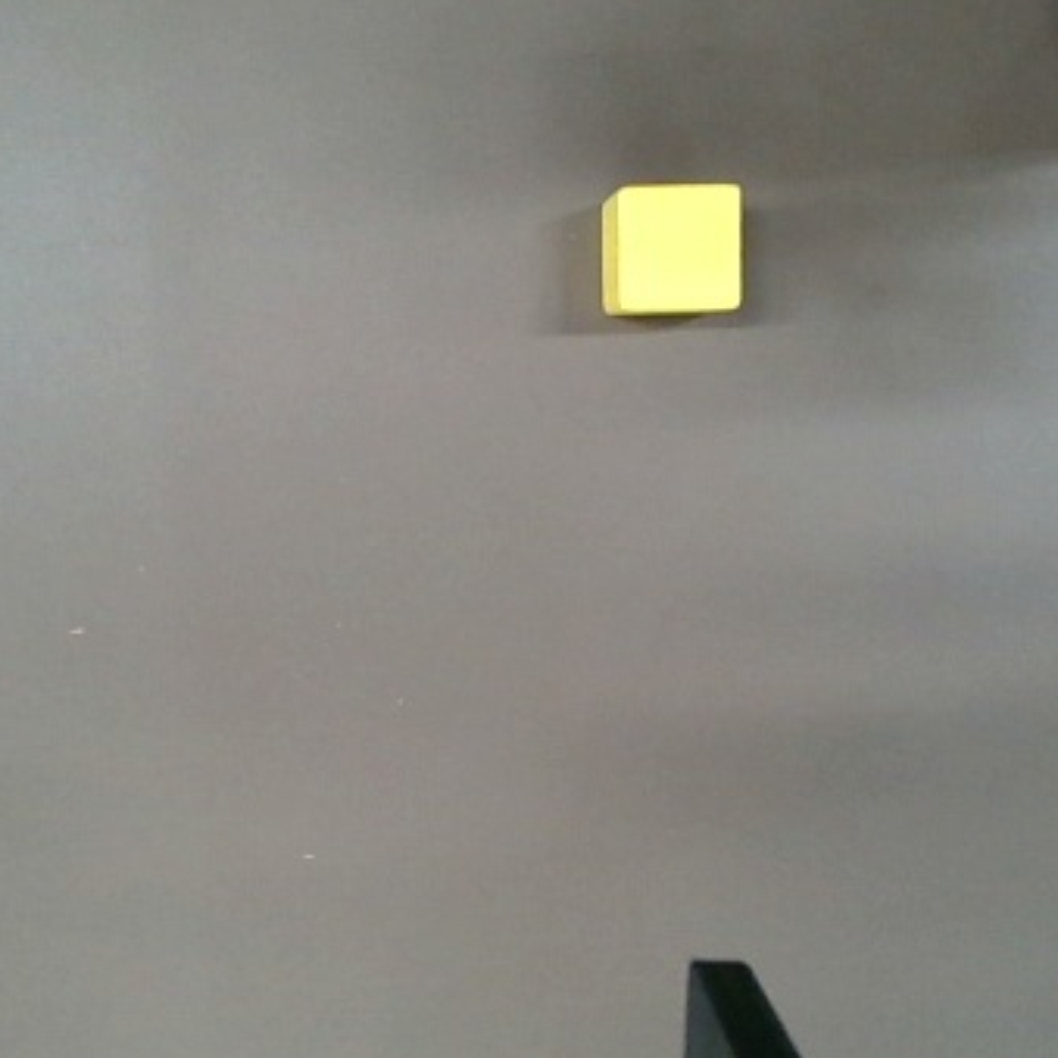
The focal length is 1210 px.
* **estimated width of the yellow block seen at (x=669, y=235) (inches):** 2.2
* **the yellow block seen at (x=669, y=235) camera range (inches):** 19.0
